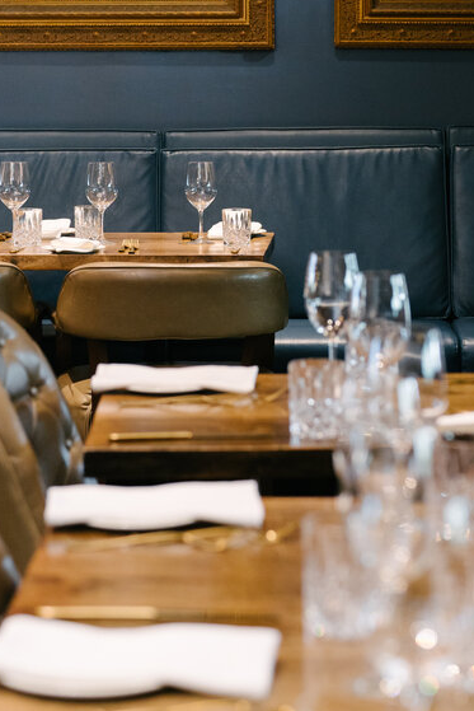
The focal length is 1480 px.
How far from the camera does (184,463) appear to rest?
2.15 m

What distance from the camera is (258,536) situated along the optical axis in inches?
70.0

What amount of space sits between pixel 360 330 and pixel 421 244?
3175 millimetres

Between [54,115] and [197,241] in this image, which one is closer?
[197,241]

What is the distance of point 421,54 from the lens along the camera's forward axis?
536 cm

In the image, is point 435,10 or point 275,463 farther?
point 435,10

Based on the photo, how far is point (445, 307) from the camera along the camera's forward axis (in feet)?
17.0

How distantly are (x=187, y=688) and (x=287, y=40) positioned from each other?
14.1 ft

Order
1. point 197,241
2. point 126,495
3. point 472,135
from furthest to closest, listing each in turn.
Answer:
point 472,135, point 197,241, point 126,495

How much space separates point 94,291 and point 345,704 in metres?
2.34

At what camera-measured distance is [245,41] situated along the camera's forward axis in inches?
210

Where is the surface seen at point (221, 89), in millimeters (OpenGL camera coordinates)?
(-57, 978, -5396)

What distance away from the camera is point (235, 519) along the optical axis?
181cm

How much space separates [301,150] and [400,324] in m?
3.12

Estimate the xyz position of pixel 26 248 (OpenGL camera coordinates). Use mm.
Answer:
(-593, 301, -4165)

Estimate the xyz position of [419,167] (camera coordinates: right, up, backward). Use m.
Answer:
(0.64, 0.66, -5.15)

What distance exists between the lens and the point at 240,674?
1.32m

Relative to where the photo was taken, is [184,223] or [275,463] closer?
[275,463]

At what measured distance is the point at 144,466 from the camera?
2.15 meters

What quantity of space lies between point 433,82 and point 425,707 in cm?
436

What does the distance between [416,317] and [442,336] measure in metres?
0.46

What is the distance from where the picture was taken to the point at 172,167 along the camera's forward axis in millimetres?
5164

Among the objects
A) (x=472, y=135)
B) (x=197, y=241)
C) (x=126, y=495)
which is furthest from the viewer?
(x=472, y=135)
